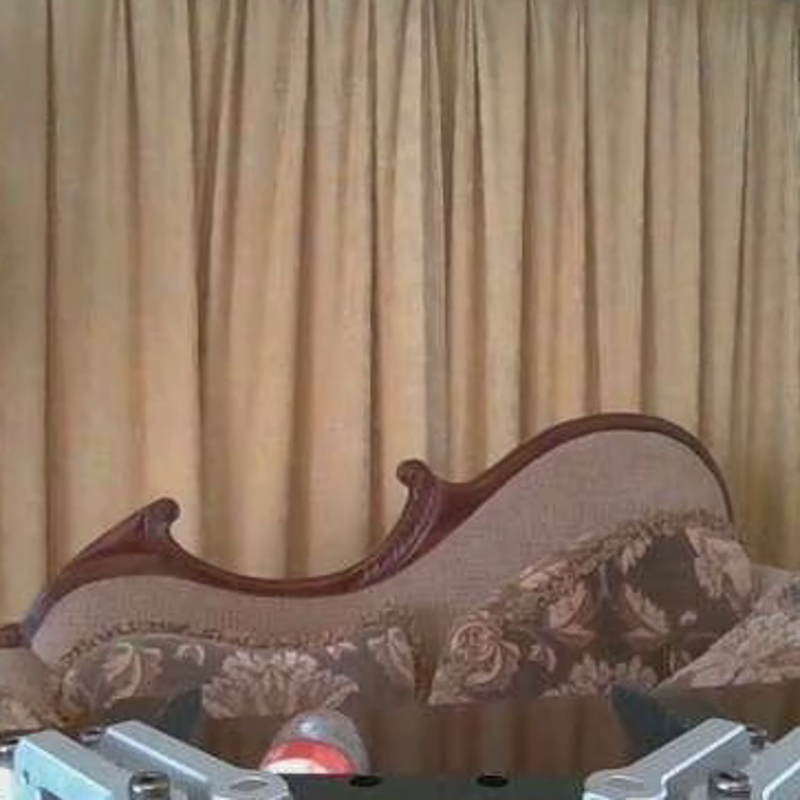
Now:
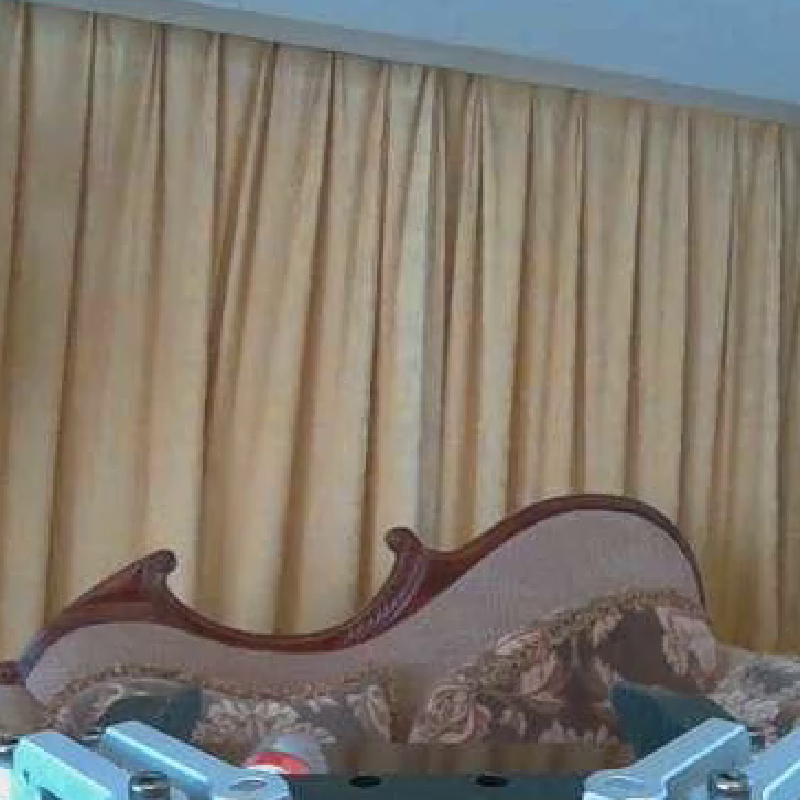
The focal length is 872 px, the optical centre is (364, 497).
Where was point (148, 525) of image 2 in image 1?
[148, 472]
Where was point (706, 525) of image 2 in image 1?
[728, 440]
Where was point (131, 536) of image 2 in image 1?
[130, 484]
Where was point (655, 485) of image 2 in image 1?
[674, 401]
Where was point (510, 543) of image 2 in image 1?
[527, 470]
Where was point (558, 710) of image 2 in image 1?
[589, 643]
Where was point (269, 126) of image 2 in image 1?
[246, 35]
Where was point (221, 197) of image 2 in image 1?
[199, 116]
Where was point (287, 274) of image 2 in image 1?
[276, 196]
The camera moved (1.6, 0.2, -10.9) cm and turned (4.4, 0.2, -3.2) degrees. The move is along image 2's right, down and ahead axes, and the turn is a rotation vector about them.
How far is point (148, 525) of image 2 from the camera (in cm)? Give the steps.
Same point in image 1: (148, 472)
Lens distortion: small
Corrected for the turn = (148, 472) rotated by (-4.4, -0.2, 3.2) degrees = (145, 527)
Disparity in x = 145 - 148 = -3 px, too small to triangulate
Estimated depth: about 249.5 cm
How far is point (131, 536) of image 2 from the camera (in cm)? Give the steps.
Same point in image 1: (130, 484)
Lens distortion: small
Corrected for the turn = (130, 484) rotated by (-4.4, -0.2, 3.2) degrees = (126, 538)
Disparity in x = 126 - 131 = -5 px, too small to triangulate
Estimated depth: about 249.6 cm
